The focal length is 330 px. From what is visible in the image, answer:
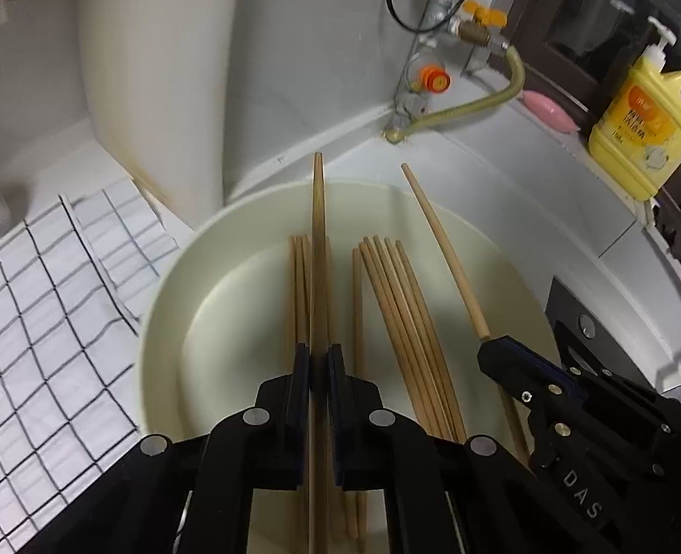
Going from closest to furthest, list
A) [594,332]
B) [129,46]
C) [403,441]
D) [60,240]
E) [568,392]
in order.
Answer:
[403,441] < [568,392] < [129,46] < [60,240] < [594,332]

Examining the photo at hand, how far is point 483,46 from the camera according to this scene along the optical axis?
0.281 meters

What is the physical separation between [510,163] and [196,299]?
42.4cm

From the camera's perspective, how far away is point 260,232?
9.67 inches

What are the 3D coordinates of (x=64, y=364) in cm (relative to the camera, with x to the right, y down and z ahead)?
(-21.7, 7.2, 18.6)

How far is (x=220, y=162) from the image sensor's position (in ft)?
0.718

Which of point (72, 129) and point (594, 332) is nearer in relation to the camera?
point (72, 129)

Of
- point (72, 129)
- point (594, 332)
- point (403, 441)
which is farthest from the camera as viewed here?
point (594, 332)

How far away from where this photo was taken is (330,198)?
258mm

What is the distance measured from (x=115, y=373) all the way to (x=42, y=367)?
0.248ft

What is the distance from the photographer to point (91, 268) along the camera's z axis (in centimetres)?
23.4

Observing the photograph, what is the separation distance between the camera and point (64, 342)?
19.4 centimetres

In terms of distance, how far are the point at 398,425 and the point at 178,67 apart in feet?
0.755

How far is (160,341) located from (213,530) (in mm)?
152

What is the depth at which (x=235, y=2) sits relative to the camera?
0.127 m

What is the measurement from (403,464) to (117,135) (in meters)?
0.382

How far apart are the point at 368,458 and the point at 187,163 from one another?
24.0 centimetres

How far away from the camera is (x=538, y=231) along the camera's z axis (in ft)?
1.369

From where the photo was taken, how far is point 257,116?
0.245 m

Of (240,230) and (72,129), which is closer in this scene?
(240,230)

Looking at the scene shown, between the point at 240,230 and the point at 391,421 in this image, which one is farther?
the point at 240,230

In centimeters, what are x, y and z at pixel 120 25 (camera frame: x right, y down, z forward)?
(-17.4, -20.5, 16.0)

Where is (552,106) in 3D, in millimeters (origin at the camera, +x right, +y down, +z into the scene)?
(305, -236, 347)
